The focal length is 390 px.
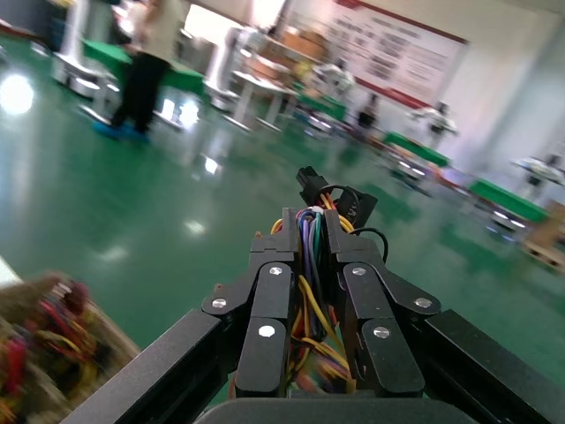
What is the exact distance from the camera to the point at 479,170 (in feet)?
18.643

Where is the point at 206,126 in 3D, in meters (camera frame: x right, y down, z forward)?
(-0.945, -1.055, 4.785)

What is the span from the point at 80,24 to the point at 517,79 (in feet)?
18.100

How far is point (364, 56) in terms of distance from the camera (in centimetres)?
631.4

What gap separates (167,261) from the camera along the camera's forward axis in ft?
7.284

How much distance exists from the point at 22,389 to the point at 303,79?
7030mm

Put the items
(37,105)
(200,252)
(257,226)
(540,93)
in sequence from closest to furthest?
(200,252)
(257,226)
(37,105)
(540,93)

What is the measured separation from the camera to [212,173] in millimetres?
3574

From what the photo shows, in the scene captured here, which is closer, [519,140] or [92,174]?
[92,174]

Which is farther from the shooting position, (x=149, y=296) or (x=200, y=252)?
(x=200, y=252)

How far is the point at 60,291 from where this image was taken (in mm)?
490

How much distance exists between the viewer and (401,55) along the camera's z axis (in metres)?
6.006

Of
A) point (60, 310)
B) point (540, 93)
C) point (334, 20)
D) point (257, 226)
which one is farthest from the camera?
point (334, 20)

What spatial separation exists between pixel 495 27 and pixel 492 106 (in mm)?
1054

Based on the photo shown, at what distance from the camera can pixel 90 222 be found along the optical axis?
2.303 metres

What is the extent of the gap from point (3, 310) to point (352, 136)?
21.312 ft

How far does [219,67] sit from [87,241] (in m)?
4.323

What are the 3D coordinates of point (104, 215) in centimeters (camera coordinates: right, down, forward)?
(-111.5, 2.5, 241.4)

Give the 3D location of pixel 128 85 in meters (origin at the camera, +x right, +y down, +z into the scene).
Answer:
(-1.394, -1.147, 3.491)

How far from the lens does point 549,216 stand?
15.078 ft

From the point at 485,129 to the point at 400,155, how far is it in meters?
1.247

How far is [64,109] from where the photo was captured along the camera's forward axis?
3.760 m
